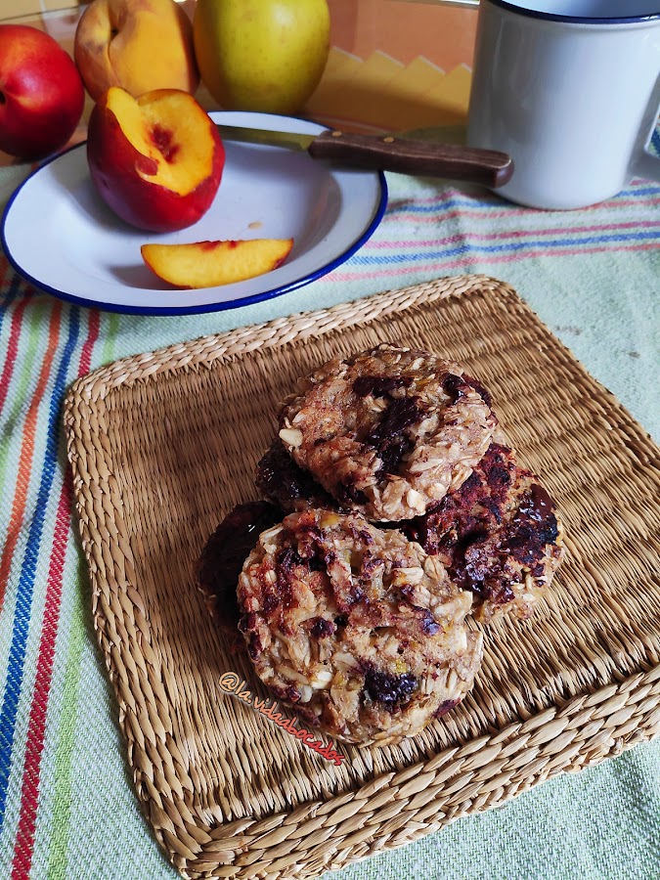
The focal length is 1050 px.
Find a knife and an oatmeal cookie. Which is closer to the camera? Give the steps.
Knife: pixel (384, 154), depth ≈ 50.0 cm
Oatmeal cookie: pixel (355, 627), depth ≈ 32.8 cm
Comparison: 32.8 < 50.0
Closer to the camera: oatmeal cookie
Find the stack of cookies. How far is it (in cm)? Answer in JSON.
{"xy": [380, 544], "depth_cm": 33.7}
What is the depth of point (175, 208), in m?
0.491
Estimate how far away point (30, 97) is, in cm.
53.3
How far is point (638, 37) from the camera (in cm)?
45.0
